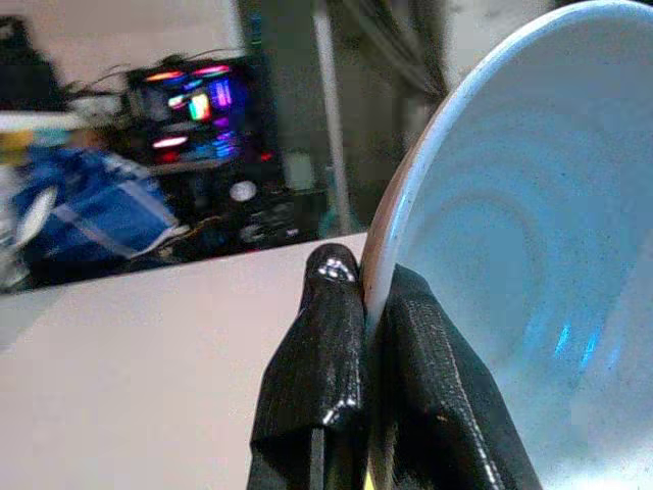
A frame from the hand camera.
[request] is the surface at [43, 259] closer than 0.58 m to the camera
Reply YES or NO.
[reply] NO
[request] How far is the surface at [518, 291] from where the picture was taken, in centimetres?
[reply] Roughly 14.5 cm
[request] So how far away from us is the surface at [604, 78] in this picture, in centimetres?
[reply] Roughly 10.7 cm
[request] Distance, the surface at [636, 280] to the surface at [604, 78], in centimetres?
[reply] Roughly 7.5 cm
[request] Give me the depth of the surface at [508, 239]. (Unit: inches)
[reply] Roughly 5.4 in
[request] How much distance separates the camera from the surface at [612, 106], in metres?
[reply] Roughly 0.117 m
